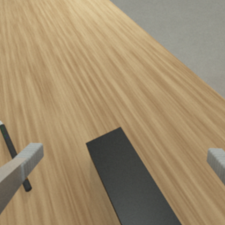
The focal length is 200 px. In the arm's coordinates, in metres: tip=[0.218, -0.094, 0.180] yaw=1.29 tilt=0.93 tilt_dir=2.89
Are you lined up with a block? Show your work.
Block: at (129, 182)
Spot straight below the gripper: (126, 197)
Error right in the picture ≈ 0.003 m
Error up in the picture ≈ 0.014 m
Picture right, in the arm's axes = (cos(yaw), sin(yaw)) = (cos(1.29), sin(1.29)) = (0.277, 0.961)
Picture up, in the arm's axes = (-sin(yaw), cos(yaw)) = (-0.961, 0.277)
Move = error right · picture right + error up · picture up = 0.003 · (0.277, 0.961) + 0.014 · (-0.961, 0.277) = (-0.013, 0.007) m
New position = tip + move = (0.218, -0.094) + (-0.013, 0.007) = (0.205, -0.087) m
Distance to move = √((-0.013)² + 0.007²) = 0.015 m
Lined up (within 0.02 m)? 0.015 < 0.02, so yes
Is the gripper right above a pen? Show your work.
Pen: at (13, 152)
Spot straight below the gripper: (126, 197)
Error right in the picture ≈ -0.159 m
Error up in the picture ≈ 0.059 m
Picture right, in the arm's axes = (cos(yaw), sin(yaw)) = (cos(1.29), sin(1.29)) = (0.277, 0.961)
Picture up, in the arm's axes = (-sin(yaw), cos(yaw)) = (-0.961, 0.277)
Move = error right · picture right + error up · picture up = -0.159 · (0.277, 0.961) + 0.059 · (-0.961, 0.277) = (-0.101, -0.136) m
New position = tip + move = (0.218, -0.094) + (-0.101, -0.136) = (0.117, -0.230) m
Distance to move = √((-0.101)² + (-0.136)²) = 0.169 m
Lined up (within 0.02 m)? 0.169 ≥ 0.02, so no
